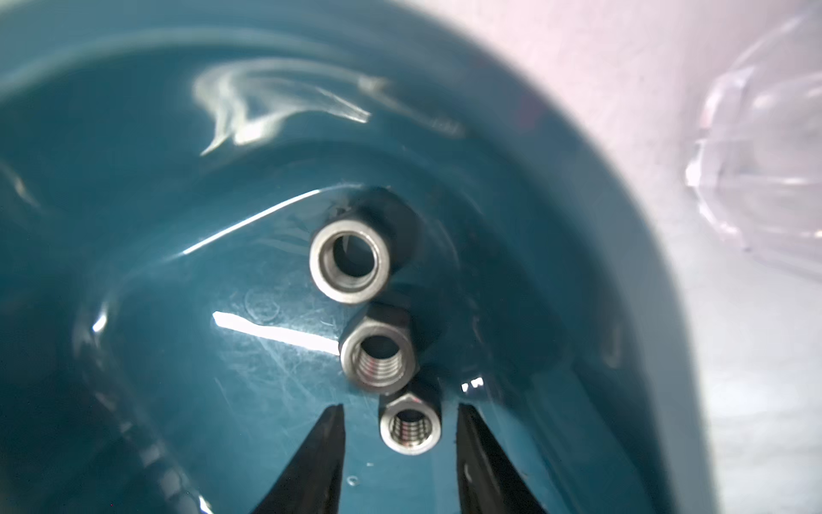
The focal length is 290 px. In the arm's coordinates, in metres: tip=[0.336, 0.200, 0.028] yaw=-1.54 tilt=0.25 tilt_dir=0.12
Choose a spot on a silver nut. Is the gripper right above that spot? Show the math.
Silver nut: at (409, 428)
Spot straight below the gripper: (406, 418)
Offset right in the image ≈ 0.001 m
Offset up in the image ≈ -0.004 m
Image right, in the arm's axes = (cos(yaw), sin(yaw)) = (cos(-1.54), sin(-1.54)) = (0.031, -1.000)
Image up, in the arm's axes = (-sin(yaw), cos(yaw)) = (1.000, 0.031)
Move = offset right × image right + offset up × image up = 0.001 × (0.031, -1.000) + (-0.004) × (1.000, 0.031) = (-0.004, -0.001) m
Target = tip + move = (0.336, 0.200) + (-0.004, -0.001) = (0.332, 0.199) m
Distance to move = √((-0.004)² + (-0.001)²) = 0.004 m
Lined up (within 0.02 m)? 0.004 < 0.02, so yes
